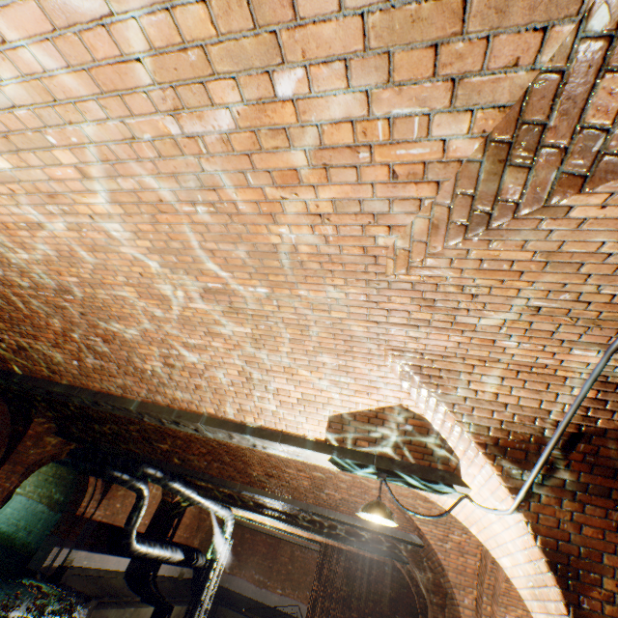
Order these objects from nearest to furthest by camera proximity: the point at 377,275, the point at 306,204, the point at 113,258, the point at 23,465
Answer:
the point at 306,204 < the point at 377,275 < the point at 113,258 < the point at 23,465

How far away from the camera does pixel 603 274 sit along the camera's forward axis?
1.64 m

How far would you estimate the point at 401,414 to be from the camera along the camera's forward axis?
326 centimetres

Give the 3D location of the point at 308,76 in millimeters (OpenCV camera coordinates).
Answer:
(-2, -915, 1218)

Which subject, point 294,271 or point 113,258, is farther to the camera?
point 113,258

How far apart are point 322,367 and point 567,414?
1994mm

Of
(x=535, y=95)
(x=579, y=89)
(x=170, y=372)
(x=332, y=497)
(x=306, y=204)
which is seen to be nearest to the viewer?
(x=579, y=89)

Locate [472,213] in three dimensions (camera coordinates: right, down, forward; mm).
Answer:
(796, -462, 1502)

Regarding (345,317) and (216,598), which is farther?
(216,598)

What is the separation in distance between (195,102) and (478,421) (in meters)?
3.12

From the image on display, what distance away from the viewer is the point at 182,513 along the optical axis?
63.9ft

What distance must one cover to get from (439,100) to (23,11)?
5.57 ft

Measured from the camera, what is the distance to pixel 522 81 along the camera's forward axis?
3.54ft

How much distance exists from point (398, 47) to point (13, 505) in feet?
71.3

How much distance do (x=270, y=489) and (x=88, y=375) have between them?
5485mm

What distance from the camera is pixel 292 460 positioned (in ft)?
21.3

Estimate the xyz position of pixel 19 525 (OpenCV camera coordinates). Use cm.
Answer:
(-1280, 959, 1367)

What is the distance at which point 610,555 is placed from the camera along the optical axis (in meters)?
2.57

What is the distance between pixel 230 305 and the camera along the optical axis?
9.46ft

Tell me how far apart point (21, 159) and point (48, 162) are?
0.70 ft

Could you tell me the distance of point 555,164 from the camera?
1174 millimetres

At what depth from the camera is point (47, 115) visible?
167cm

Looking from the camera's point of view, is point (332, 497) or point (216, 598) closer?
point (332, 497)
